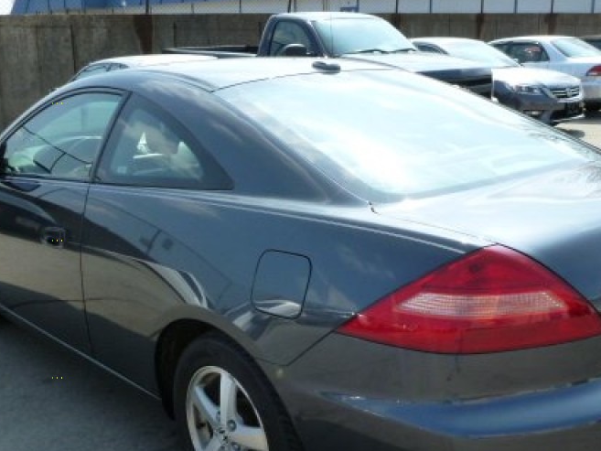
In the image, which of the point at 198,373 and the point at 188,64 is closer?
the point at 198,373

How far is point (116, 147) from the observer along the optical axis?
11.5 feet

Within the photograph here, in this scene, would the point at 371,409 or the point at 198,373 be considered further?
the point at 198,373

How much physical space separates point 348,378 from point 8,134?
2.76 m

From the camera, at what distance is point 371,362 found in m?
2.32

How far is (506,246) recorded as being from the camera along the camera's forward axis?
90.4 inches

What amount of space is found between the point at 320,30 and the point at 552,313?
9.51m

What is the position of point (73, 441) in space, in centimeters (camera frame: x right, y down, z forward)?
(-97, 92, 357)

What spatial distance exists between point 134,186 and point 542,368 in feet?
5.84

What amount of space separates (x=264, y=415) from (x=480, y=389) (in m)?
0.74

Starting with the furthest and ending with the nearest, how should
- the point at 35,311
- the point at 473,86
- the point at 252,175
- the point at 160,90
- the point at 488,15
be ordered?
the point at 488,15 → the point at 473,86 → the point at 35,311 → the point at 160,90 → the point at 252,175

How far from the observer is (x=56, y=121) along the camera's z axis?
13.5 feet

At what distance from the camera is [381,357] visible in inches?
90.4

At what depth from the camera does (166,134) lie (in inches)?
129

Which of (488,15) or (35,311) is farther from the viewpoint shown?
(488,15)

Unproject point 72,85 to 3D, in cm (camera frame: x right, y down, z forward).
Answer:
(-108, -66, 406)

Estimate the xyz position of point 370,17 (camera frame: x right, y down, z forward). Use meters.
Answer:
(1.03, -3.05, 12.45)

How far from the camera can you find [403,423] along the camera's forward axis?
2247 mm

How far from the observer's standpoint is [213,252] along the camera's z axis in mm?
2798

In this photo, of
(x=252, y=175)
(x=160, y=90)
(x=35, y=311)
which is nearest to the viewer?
(x=252, y=175)

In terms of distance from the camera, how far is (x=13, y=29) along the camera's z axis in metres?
12.6

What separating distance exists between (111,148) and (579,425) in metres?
2.21

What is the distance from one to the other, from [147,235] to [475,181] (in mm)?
1203
